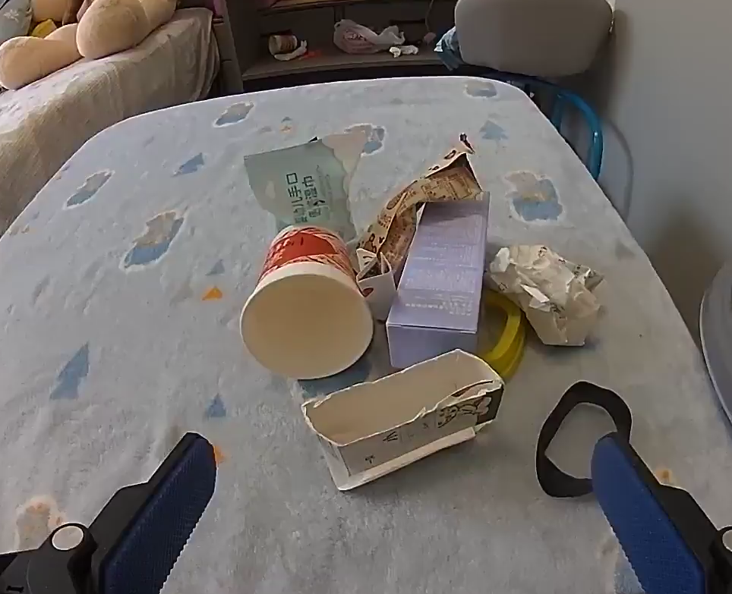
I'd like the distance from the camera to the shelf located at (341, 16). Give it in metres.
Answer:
~1.416 metres
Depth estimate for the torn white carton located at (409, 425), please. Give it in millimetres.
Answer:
~196 millimetres
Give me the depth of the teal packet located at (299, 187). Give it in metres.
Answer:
~0.278 metres
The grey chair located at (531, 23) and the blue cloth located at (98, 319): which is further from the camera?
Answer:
The grey chair
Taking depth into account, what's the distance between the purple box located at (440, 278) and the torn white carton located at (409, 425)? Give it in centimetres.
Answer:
~8.6 centimetres
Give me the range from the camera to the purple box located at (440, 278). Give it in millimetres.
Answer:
~247 millimetres
